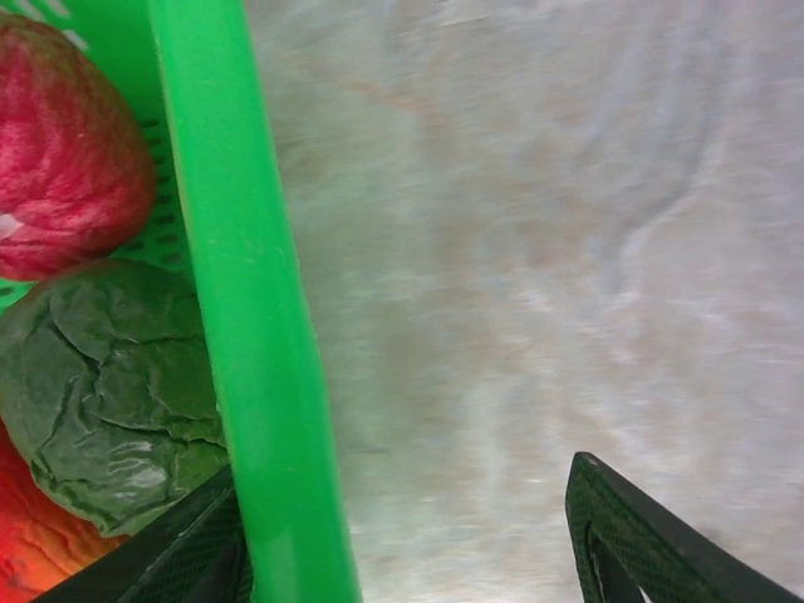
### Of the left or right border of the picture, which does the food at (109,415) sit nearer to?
Left.

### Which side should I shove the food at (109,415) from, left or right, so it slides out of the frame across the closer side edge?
Right.

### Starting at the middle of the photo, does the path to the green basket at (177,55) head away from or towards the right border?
Away from.

